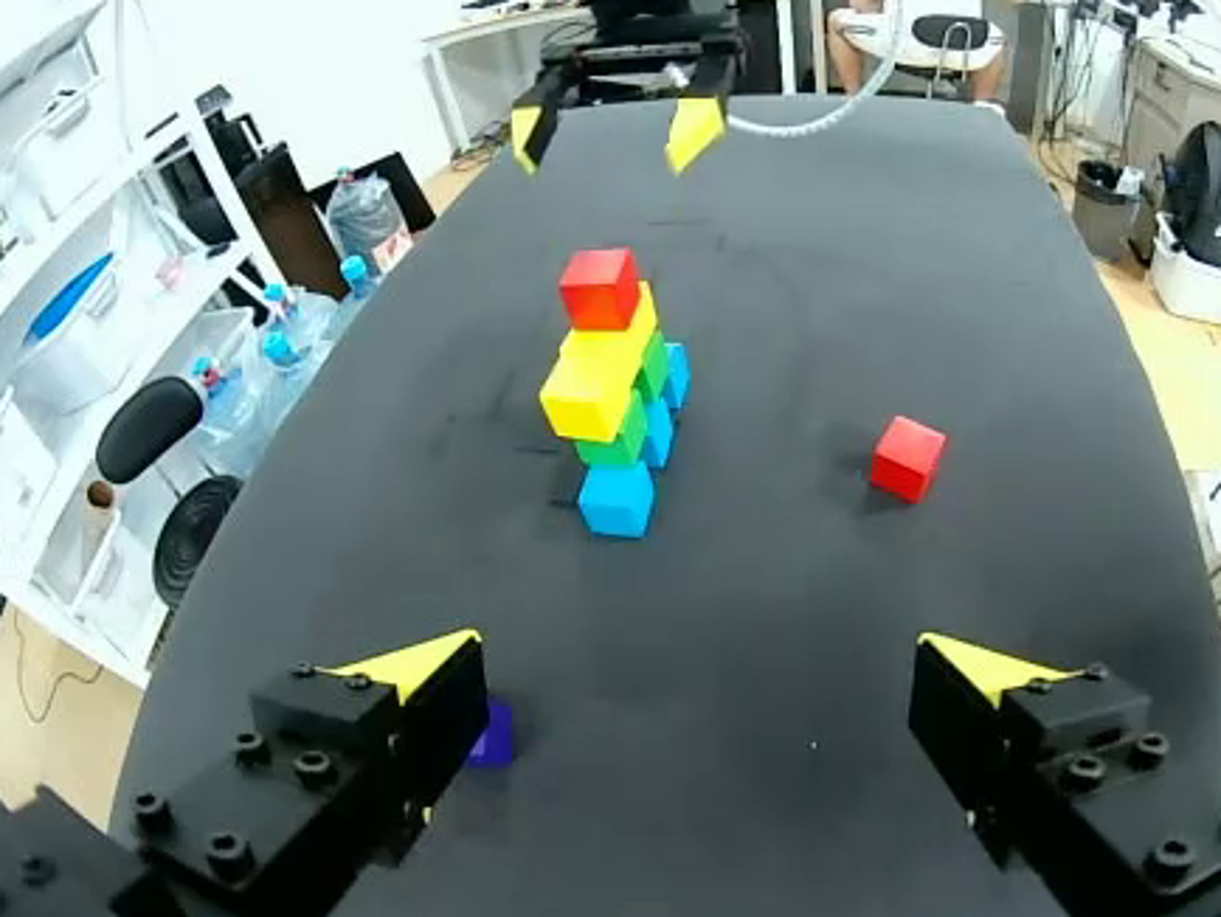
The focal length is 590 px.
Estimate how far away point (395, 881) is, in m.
0.20
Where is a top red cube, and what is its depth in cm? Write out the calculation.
Position in the image: (597, 285)
Opposite edges: (599, 251), (599, 327)
Size in pixels = 327 − 251 = 76 px
Physical size ≈ 3.8 cm
Distance = focal length × physical size ÷ size in pixels = 590 × 3.8 ÷ 76 = 29.5 cm
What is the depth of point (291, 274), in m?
1.56
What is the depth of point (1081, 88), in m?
1.85
